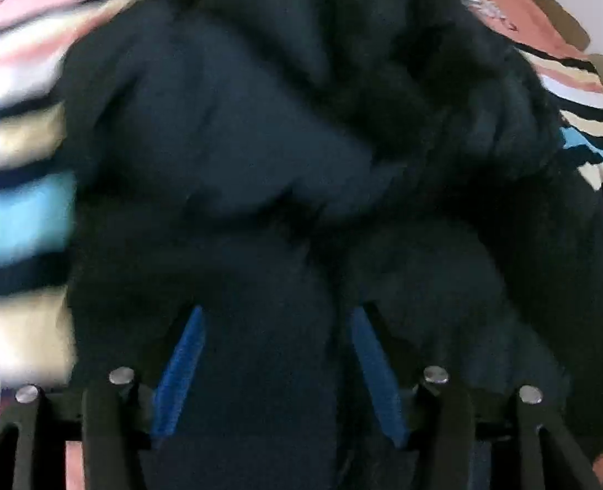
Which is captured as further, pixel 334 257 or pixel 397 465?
pixel 334 257

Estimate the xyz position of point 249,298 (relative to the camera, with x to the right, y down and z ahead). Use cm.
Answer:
(-2.3, 2.5, 15.3)

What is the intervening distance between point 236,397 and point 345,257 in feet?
0.297

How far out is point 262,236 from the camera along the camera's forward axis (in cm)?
17.1

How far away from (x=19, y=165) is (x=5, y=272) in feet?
0.299

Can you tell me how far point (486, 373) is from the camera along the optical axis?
0.155 meters

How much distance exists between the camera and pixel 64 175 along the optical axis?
0.203m

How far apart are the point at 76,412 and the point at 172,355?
0.102 ft

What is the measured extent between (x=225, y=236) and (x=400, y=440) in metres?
0.126

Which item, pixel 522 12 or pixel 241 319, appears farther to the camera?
pixel 522 12

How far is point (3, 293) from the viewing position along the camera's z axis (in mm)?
156

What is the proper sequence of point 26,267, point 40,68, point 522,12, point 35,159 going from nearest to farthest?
1. point 26,267
2. point 35,159
3. point 40,68
4. point 522,12

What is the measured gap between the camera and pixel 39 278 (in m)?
0.168

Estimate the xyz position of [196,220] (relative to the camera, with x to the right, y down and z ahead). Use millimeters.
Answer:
(-53, -12, 165)

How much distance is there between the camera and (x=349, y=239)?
0.614 feet

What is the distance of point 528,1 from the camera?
0.666 metres

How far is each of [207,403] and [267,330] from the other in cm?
4.2

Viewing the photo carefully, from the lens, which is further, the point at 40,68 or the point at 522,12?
the point at 522,12

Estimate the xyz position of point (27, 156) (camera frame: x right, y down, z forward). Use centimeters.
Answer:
(-21.9, -6.7, 19.9)

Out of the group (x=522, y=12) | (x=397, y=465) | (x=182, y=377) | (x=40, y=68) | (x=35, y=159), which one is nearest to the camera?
(x=182, y=377)

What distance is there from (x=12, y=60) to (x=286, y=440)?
1.366 ft

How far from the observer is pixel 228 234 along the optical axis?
6.54 inches

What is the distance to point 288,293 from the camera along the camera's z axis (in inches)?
6.25
